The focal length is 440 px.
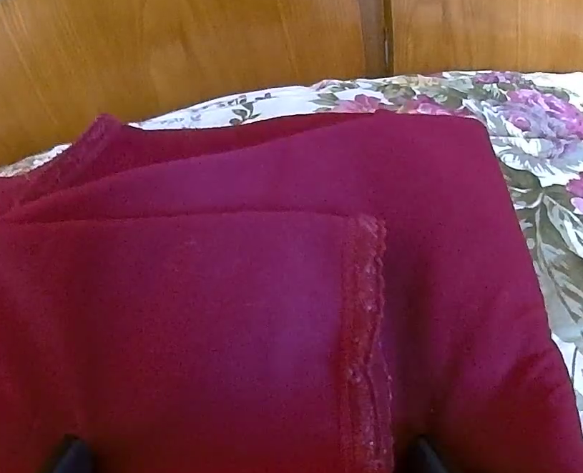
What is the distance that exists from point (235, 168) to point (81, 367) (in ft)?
0.279

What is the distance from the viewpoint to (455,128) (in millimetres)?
173

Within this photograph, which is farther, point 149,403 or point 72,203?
point 72,203

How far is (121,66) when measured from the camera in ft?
1.038

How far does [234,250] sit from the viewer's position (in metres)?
0.121

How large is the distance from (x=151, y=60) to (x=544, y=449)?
345 mm

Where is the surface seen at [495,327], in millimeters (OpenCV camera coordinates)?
(55, 22, 108)

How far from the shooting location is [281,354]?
0.101 m

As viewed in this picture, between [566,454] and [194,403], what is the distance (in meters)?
0.093

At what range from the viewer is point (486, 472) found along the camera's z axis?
0.282 feet

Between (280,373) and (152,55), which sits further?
(152,55)

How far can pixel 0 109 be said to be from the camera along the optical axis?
1.019 feet

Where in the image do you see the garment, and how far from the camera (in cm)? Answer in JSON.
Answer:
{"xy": [176, 323], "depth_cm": 10.8}

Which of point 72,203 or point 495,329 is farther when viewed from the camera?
point 72,203

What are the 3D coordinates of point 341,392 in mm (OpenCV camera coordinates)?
(12, 35, 94)

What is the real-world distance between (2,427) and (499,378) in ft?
0.430

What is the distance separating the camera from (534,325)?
10.9 cm

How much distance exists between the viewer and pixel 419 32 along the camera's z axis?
1.093 feet
